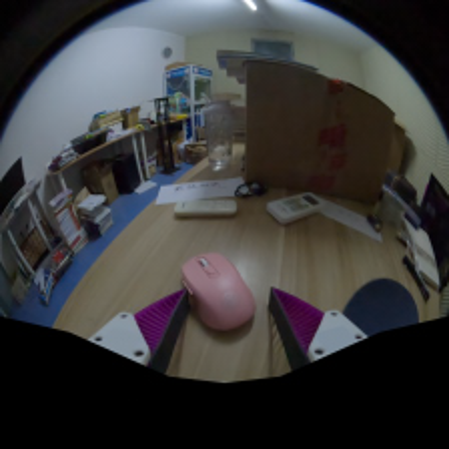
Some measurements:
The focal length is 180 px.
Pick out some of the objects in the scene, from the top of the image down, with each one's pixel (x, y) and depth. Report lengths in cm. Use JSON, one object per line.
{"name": "cardboard box", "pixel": [129, 117], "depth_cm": 179.4}
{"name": "clear glass jar", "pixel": [219, 125], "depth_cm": 43.6}
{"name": "cardboard box", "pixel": [317, 133], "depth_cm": 30.7}
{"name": "cardboard box", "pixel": [195, 153], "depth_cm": 252.6}
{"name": "black computer tower", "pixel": [125, 167], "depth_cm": 179.5}
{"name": "cardboard box", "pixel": [99, 177], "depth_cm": 157.3}
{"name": "white paper sheet", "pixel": [147, 185], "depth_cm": 214.3}
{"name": "white paper sheet", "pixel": [205, 189], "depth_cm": 42.0}
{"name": "white remote control", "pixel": [193, 207], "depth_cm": 33.4}
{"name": "stack of papers", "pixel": [91, 207], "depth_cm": 118.4}
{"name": "white remote control", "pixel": [289, 209], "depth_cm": 31.7}
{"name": "white paper sheet", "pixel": [351, 219], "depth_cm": 31.9}
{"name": "pink computer mouse", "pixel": [223, 299], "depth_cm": 15.9}

